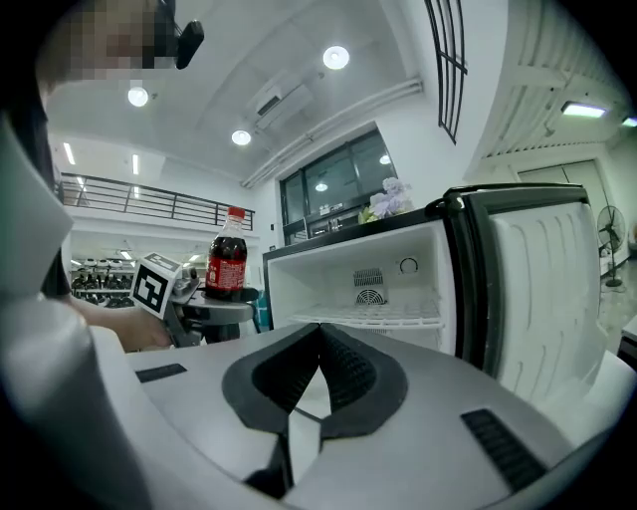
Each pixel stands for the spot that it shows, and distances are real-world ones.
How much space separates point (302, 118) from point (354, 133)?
54.92 inches

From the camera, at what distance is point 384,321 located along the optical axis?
0.851 ft

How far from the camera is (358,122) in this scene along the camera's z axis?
9.700ft

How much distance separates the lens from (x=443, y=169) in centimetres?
209.1

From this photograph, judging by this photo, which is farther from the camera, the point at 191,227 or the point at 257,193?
the point at 257,193

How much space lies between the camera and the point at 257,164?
4302mm

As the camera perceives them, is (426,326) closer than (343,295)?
Yes

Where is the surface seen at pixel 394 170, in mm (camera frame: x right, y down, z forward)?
(1611, -1738, 2849)

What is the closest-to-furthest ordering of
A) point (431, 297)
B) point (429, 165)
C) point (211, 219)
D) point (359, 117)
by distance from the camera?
point (431, 297) < point (429, 165) < point (359, 117) < point (211, 219)

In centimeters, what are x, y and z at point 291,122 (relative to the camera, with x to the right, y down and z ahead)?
(-74.3, -330.3, 313.1)

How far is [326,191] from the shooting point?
12.519 feet

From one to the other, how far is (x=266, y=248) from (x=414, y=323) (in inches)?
175.73

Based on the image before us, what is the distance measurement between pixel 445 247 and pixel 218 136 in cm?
488.2

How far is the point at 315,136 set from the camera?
340.2 cm

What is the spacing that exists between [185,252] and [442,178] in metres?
6.25

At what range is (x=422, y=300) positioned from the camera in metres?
0.34

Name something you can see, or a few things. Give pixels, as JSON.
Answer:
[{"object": "bottle", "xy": [228, 264]}, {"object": "fridge door", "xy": [542, 290]}, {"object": "wire shelf", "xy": [374, 317]}]

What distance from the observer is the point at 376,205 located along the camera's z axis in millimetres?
306
